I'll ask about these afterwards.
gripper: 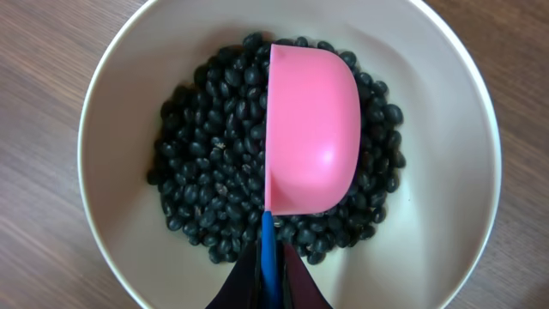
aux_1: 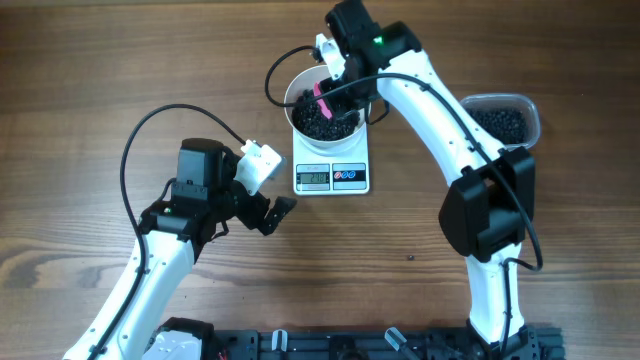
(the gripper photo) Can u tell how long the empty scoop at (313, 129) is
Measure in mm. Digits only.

71

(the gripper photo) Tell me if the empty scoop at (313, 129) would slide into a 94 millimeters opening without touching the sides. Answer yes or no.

Yes

